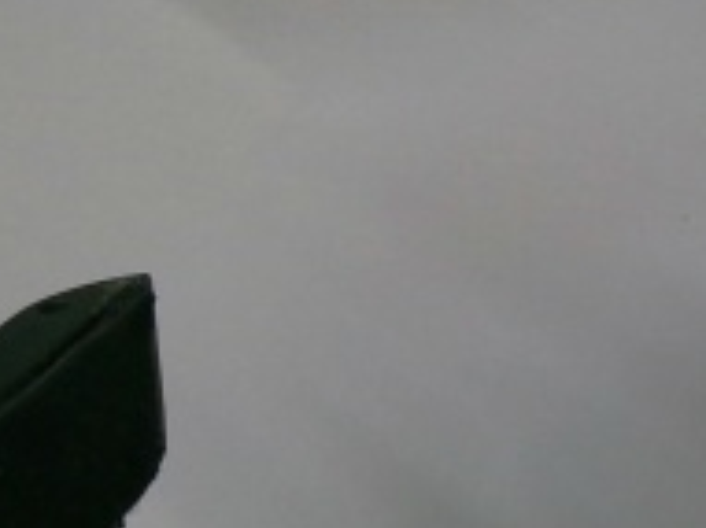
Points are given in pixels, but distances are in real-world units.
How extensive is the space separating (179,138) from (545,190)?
0.11m

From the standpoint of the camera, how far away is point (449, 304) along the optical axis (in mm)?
197

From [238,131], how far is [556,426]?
0.13 metres

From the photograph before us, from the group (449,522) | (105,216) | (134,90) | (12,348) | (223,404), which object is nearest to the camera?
(12,348)

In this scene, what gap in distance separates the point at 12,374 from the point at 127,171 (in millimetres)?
180

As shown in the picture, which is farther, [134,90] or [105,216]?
[134,90]

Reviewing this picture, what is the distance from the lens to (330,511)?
17.4 cm

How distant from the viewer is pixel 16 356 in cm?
7.5

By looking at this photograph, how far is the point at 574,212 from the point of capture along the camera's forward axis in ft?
0.67

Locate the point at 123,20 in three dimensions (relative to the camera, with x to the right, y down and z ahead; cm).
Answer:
(-7.7, -8.4, 28.8)

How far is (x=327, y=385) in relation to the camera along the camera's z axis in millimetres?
191

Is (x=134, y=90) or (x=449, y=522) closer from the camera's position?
(x=449, y=522)

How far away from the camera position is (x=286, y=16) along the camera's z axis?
0.27 meters

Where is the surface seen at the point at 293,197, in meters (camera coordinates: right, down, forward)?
(-0.015, -0.018, 0.226)

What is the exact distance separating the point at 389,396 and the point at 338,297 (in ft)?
0.10

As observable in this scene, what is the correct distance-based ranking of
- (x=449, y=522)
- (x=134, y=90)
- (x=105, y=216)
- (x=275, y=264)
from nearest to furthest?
(x=449, y=522) < (x=275, y=264) < (x=105, y=216) < (x=134, y=90)

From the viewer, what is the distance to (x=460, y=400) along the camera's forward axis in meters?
0.18

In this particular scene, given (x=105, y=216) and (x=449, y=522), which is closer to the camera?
(x=449, y=522)

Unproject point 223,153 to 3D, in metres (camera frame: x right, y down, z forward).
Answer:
(-0.036, -0.032, 0.241)

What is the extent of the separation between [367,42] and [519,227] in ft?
0.30

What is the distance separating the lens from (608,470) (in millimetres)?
166

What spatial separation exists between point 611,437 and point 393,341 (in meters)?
0.06

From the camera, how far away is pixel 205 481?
184 mm
